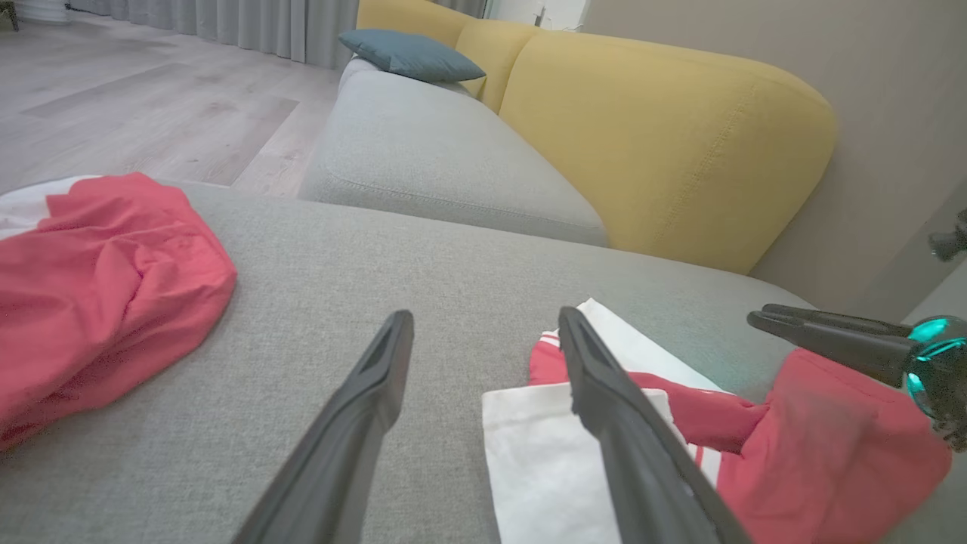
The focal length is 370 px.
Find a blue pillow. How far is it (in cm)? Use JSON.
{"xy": [411, 55], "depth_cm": 146.1}
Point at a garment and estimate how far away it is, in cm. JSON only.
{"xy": [118, 270], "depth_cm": 18.3}
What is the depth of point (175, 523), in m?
0.137
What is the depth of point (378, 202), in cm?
55.9
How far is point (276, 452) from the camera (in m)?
0.168
